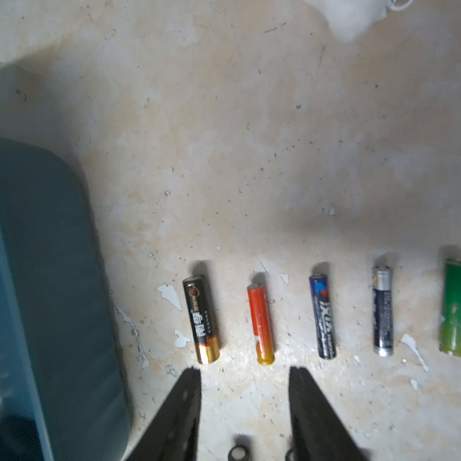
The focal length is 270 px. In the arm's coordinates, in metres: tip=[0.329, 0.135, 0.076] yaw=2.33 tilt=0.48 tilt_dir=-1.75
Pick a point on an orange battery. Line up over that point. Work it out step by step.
Orange battery: pixel (257, 300)
Going straight down, the gripper lands at: (274, 315)
Gap right in the picture: about -0.009 m
Gap up in the picture: about 0.011 m
Picture right, in the arm's axes = (cos(yaw), sin(yaw)) = (cos(2.33), sin(2.33)) = (-0.688, 0.725)
Picture up, in the arm's axes = (-sin(yaw), cos(yaw)) = (-0.725, -0.688)
Move = gap right * picture right + gap up * picture up = -0.009 * (-0.688, 0.725) + 0.011 * (-0.725, -0.688) = (-0.002, -0.014) m
Target = tip + move = (0.329, 0.135) + (-0.002, -0.014) = (0.327, 0.121) m
Length of the move = sqrt((-0.002)^2 + (-0.014)^2) = 0.014 m
Lined up before the move (within 0.02 m)? 0.014 < 0.02, so yes
